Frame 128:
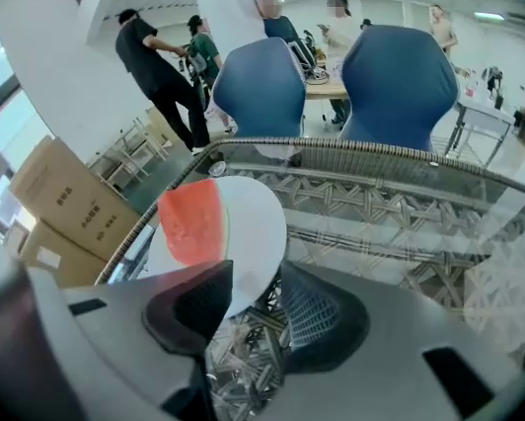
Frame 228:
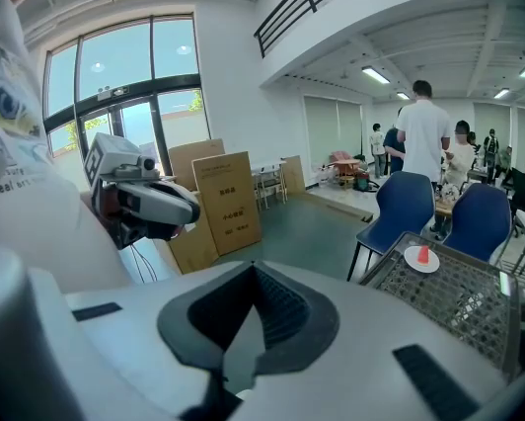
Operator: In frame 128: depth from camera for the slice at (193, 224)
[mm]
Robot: 118 millimeters.
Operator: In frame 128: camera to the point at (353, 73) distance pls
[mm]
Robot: 365 millimeters.
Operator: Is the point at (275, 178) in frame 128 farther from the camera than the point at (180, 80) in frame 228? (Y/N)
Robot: N.
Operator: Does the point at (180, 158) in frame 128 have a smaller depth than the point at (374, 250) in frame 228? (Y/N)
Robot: N.
